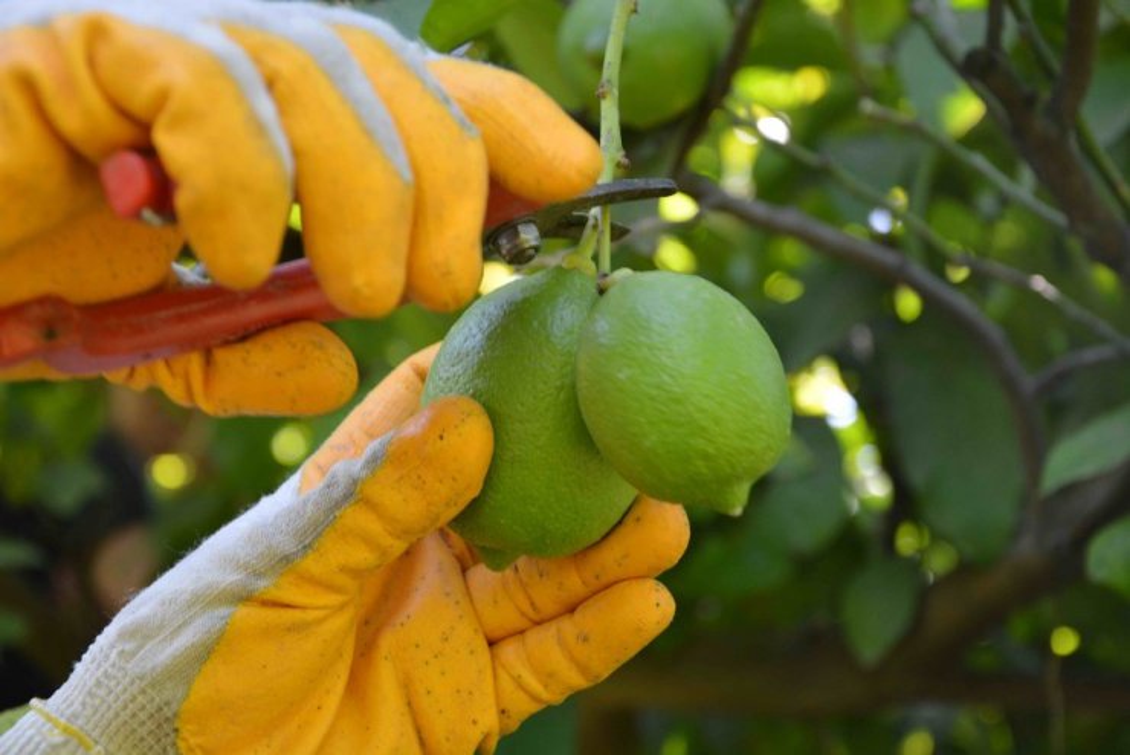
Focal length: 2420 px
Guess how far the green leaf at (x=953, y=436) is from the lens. 39.9 inches
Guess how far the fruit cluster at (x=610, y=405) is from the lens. 25.4 inches
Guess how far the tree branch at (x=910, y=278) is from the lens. 37.5 inches
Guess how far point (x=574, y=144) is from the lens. 24.2 inches
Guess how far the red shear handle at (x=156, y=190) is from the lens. 22.4 inches
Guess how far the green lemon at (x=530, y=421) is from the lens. 26.1 inches
